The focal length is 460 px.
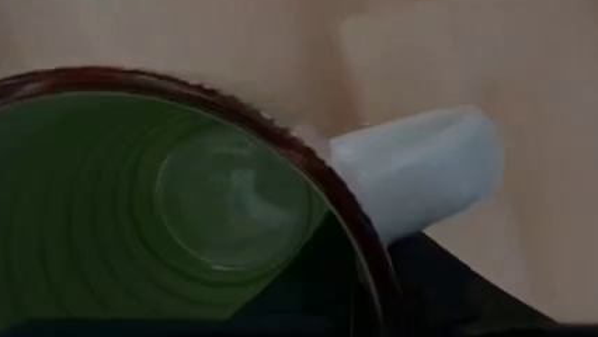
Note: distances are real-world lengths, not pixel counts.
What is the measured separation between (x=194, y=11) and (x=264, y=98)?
0.043 metres

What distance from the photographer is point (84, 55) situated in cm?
18.3

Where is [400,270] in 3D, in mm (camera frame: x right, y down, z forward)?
(17, 17, 77)

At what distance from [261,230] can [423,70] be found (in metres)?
0.087

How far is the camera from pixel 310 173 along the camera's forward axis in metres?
0.072

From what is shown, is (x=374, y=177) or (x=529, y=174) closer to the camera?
(x=374, y=177)

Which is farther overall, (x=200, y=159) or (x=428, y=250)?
(x=200, y=159)

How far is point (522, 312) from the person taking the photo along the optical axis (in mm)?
60

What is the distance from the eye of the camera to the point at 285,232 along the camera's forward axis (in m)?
0.148

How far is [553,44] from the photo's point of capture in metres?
0.168

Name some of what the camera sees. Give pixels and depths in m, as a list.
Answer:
- white handle [416,167]: 0.090 m

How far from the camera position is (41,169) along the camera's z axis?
0.106 metres

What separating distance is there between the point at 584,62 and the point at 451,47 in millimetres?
52

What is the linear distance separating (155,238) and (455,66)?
0.125 meters

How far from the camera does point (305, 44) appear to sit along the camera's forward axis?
0.175 meters

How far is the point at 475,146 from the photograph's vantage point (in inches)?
3.69

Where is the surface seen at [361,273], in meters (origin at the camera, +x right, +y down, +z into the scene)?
(0.011, 0.018, 0.077)

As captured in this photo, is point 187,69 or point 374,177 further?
point 187,69
